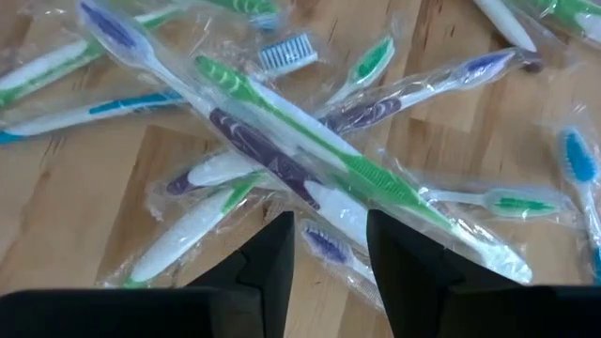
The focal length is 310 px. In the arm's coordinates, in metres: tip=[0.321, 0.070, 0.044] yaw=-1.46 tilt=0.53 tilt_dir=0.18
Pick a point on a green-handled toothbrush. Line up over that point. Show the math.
Green-handled toothbrush: at (38, 73)
Spot straight below the gripper: (333, 220)
Error right in the image ≈ -0.158 m
Error up in the image ≈ 0.077 m
Image right, in the arm's axes = (cos(yaw), sin(yaw)) = (cos(-1.46), sin(-1.46)) = (0.111, -0.994)
Image up, in the arm's axes = (-sin(yaw), cos(yaw)) = (0.994, 0.111)
Move = error right × image right + error up × image up = -0.158 × (0.111, -0.994) + 0.077 × (0.994, 0.111) = (0.059, 0.166) m
Target = tip + move = (0.321, 0.070) + (0.059, 0.166) = (0.380, 0.236) m
Length of the move = √(0.059² + 0.166²) = 0.176 m
Lined up already (within 0.02 m)? 0.176 ≥ 0.02, so no
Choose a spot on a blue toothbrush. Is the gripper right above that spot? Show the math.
Blue toothbrush: at (97, 112)
Spot straight below the gripper: (333, 220)
Error right in the image ≈ -0.125 m
Error up in the image ≈ 0.056 m
Image right, in the arm's axes = (cos(yaw), sin(yaw)) = (cos(-1.46), sin(-1.46)) = (0.111, -0.994)
Image up, in the arm's axes = (-sin(yaw), cos(yaw)) = (0.994, 0.111)
Move = error right × image right + error up × image up = -0.125 × (0.111, -0.994) + 0.056 × (0.994, 0.111) = (0.042, 0.130) m
Target = tip + move = (0.321, 0.070) + (0.042, 0.130) = (0.363, 0.200) m
Length of the move = √(0.042² + 0.130²) = 0.137 m
Lined up (within 0.02 m)? 0.137 ≥ 0.02, so no
